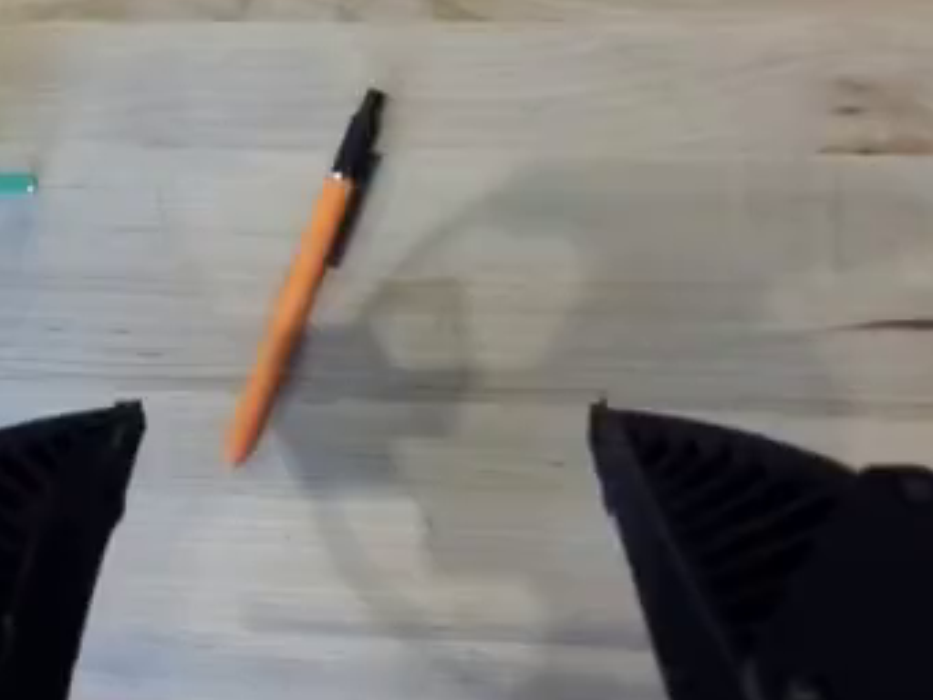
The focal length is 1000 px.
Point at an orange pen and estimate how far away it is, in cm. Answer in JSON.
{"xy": [354, 165], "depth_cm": 35.6}
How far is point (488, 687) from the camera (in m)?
0.371
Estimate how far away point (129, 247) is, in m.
0.375
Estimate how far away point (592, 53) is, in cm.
35.2
